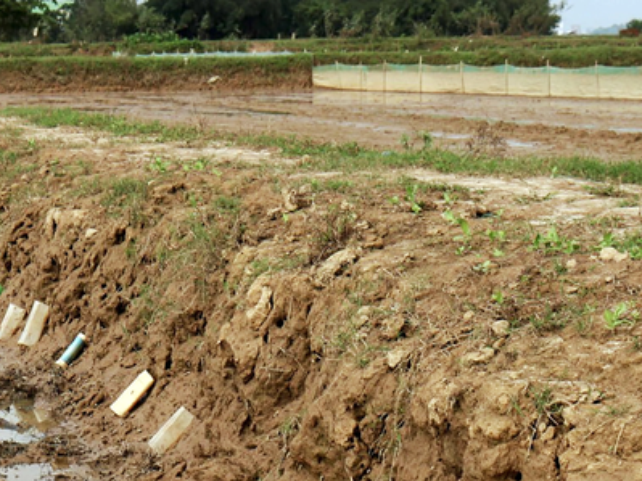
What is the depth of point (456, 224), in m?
7.598
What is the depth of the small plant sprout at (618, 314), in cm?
550.4
